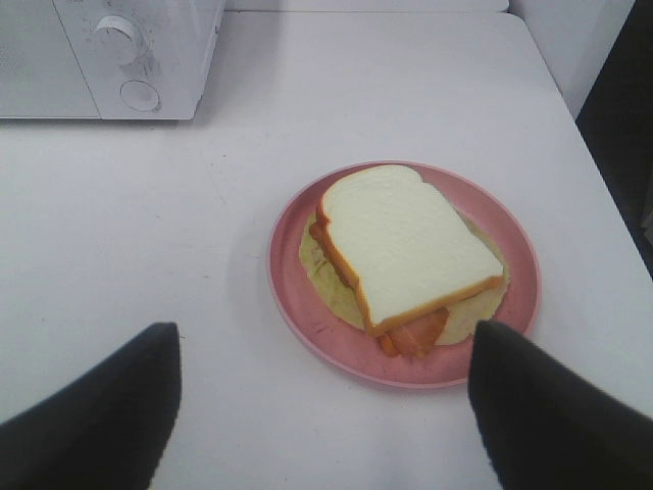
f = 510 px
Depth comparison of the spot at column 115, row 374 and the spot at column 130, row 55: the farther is the spot at column 130, row 55.
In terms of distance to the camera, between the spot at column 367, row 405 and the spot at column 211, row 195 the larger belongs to the spot at column 211, row 195.
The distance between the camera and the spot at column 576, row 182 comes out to 49.2 centimeters.
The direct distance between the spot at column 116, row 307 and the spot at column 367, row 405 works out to 20.5 centimeters.
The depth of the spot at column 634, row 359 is 37.5 centimeters.
